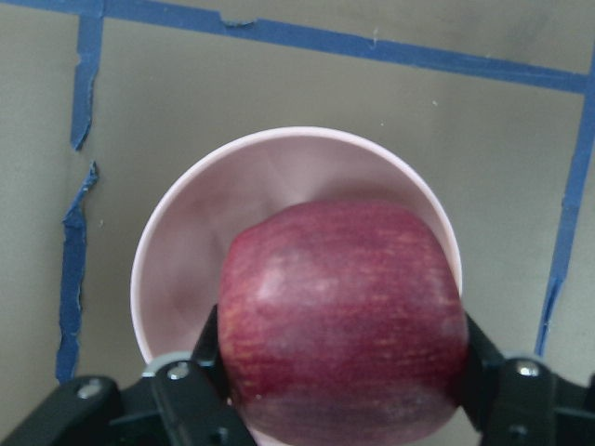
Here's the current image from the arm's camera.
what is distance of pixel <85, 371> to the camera 20.7 cm from the camera.
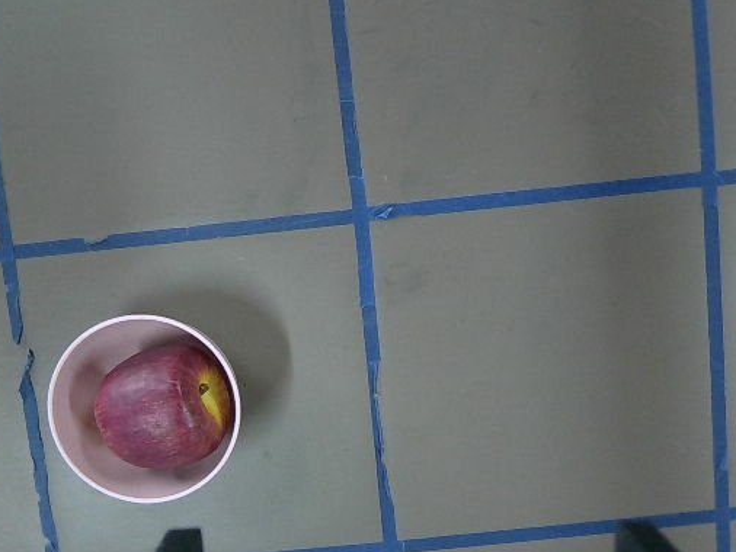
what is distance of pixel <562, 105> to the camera 45.7 cm from the camera.
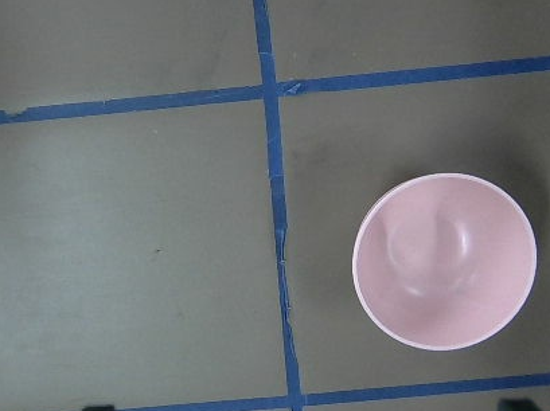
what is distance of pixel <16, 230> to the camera 45.6 cm from the camera.
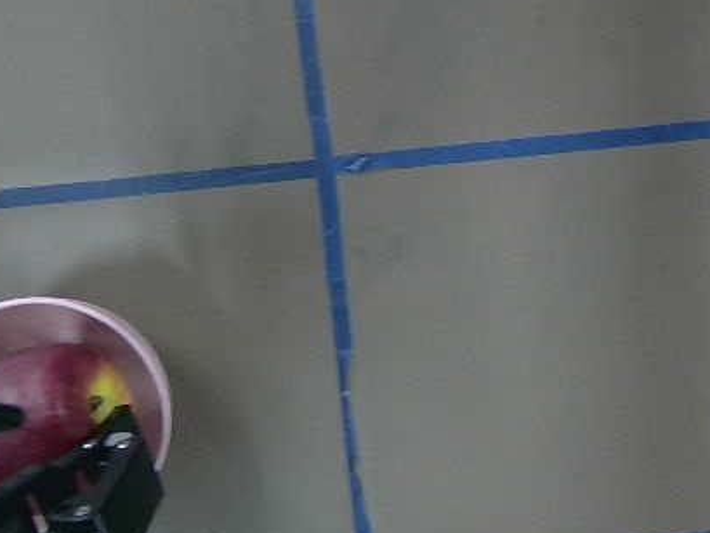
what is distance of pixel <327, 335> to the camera 44.9 cm from the camera.
